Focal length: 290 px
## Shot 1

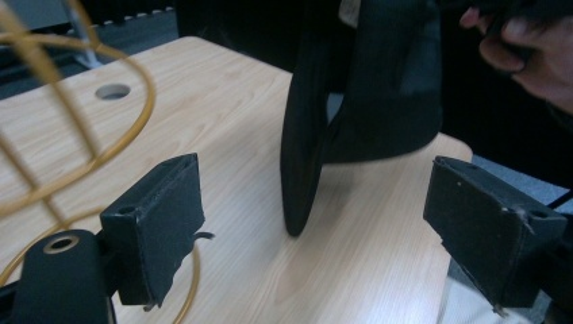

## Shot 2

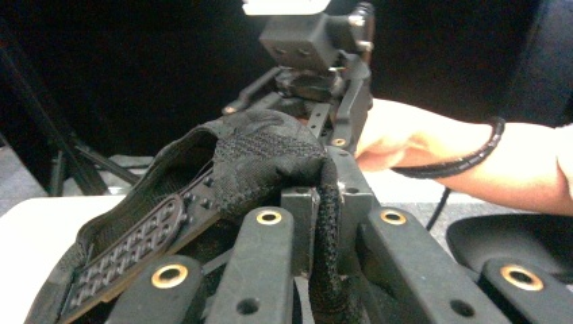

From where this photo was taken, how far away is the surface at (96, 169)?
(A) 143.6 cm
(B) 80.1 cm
A
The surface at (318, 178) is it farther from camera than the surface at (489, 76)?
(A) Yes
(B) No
B
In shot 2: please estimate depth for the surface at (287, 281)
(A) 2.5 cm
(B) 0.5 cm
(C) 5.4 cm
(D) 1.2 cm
C
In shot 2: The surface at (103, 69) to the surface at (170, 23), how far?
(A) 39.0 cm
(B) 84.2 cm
A
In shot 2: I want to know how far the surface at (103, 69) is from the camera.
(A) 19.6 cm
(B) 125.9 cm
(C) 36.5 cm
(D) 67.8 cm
B
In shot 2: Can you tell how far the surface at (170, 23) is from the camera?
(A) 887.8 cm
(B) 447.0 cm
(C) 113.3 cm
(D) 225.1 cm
C
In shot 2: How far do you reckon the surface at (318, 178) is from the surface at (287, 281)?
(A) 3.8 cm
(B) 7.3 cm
A
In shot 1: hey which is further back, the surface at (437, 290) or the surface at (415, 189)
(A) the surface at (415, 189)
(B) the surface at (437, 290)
A
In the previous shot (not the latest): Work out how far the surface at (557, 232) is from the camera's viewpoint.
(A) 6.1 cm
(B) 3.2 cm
A
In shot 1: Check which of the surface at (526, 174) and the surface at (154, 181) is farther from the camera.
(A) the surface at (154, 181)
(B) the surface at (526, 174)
B
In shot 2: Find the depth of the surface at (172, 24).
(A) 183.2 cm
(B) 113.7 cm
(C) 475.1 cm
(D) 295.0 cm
B
